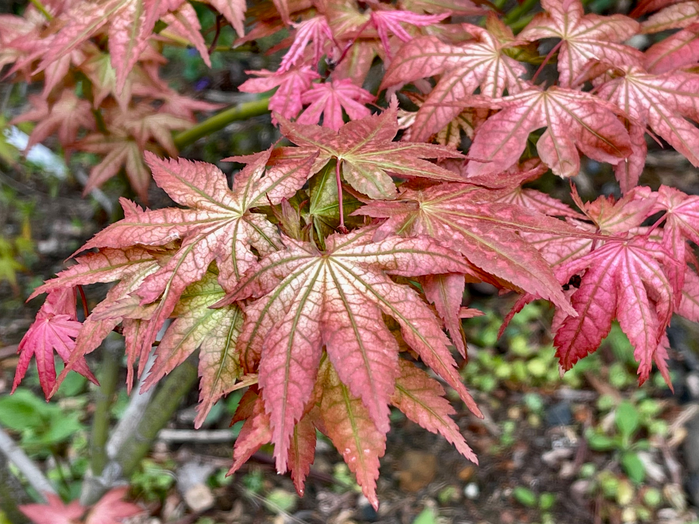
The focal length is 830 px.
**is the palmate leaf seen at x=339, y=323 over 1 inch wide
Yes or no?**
yes

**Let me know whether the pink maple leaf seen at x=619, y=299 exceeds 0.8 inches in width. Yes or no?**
yes

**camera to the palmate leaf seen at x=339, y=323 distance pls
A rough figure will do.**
The distance from the camera to the palmate leaf seen at x=339, y=323 is 9 inches.

